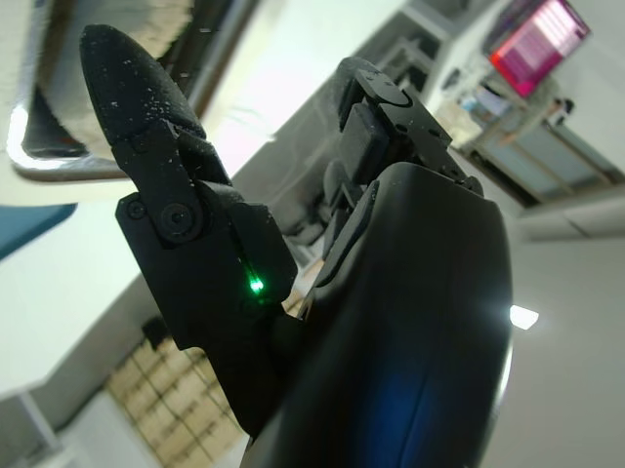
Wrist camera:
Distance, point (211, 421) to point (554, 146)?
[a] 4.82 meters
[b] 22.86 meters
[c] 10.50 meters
[a]
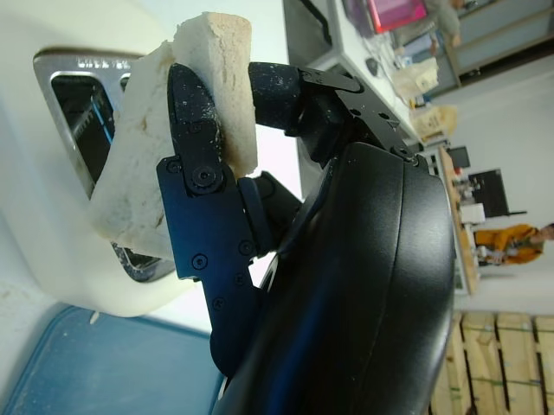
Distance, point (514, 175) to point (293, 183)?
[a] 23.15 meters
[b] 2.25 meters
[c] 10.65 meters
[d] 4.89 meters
[d]
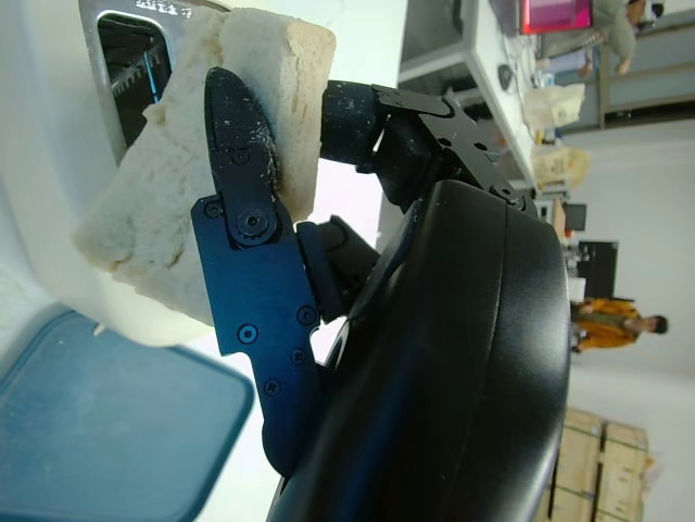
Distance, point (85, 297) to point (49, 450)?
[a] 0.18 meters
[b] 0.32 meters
[a]
